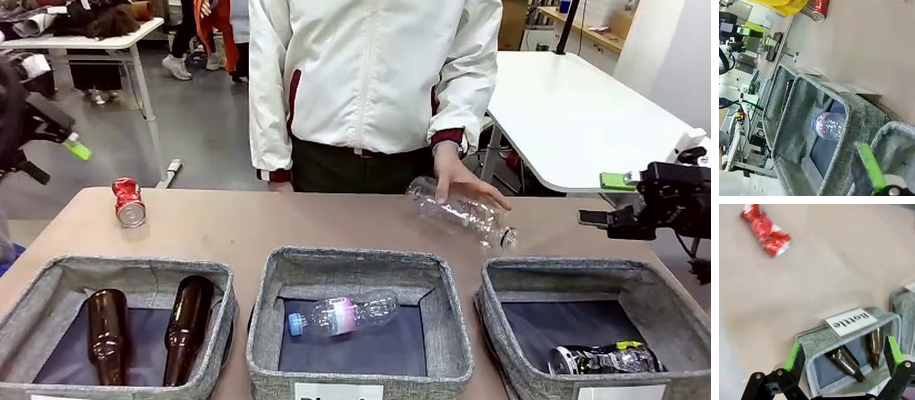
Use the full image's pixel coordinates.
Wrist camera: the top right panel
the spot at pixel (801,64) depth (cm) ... 101.5
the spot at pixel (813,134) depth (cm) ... 64.4
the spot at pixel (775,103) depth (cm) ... 95.2
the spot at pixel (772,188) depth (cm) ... 97.3
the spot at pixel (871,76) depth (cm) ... 52.9
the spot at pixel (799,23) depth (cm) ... 230.1
